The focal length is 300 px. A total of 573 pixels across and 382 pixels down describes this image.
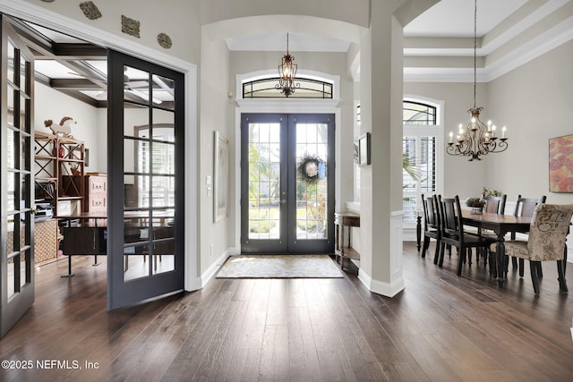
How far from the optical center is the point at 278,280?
3.87 metres

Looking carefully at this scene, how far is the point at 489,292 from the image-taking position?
3.41 meters

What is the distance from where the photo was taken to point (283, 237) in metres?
5.46

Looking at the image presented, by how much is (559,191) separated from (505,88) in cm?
236

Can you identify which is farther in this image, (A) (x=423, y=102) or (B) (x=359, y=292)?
(A) (x=423, y=102)

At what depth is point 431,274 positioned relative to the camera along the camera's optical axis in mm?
4113

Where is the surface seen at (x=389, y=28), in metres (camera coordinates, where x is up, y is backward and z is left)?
(1.82, -3.34, -1.15)

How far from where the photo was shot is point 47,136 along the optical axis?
4988 millimetres

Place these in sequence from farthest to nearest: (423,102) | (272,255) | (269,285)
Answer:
1. (423,102)
2. (272,255)
3. (269,285)

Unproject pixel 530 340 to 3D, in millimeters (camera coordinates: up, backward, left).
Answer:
(-1165, -2330, -1901)

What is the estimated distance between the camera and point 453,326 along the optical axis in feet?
8.48

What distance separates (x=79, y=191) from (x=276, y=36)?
4.68 metres

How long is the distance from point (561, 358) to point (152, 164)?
3785mm

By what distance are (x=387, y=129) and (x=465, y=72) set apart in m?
4.32

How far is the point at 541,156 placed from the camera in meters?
5.27

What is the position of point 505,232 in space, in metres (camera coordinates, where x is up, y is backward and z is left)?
(-0.50, -3.63, -2.66)

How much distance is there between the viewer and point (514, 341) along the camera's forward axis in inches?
91.3

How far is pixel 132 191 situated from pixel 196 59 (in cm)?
166

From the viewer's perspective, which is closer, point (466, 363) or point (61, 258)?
point (466, 363)

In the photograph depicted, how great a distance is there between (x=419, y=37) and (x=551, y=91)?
2.40 meters

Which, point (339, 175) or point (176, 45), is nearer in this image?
point (176, 45)

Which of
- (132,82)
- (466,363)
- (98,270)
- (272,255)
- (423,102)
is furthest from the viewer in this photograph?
(423,102)

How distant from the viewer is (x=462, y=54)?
5.99 m
